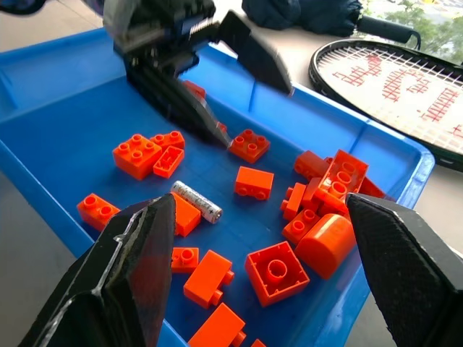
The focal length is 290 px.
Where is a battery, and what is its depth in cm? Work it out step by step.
Location: (196, 202)
Edges: (174, 184), (219, 218)
Size in the image = √((219 − 174)² + (218 − 184)²) = 56 px
True size ≈ 4.6 cm
Depth = focal length × true size / size in the image = 290 × 4.6 / 56 = 23.8 cm
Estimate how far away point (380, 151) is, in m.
0.241
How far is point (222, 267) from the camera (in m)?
0.182
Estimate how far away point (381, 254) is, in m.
0.078
